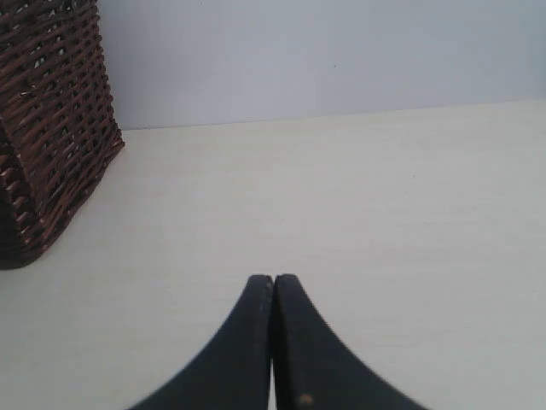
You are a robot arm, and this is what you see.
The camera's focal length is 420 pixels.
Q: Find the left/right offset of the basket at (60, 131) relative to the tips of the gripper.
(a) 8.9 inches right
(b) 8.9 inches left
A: b
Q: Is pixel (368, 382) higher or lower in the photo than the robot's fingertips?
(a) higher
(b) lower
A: b
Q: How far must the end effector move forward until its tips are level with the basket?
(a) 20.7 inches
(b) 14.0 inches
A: b
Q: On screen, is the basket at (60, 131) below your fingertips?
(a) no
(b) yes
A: a
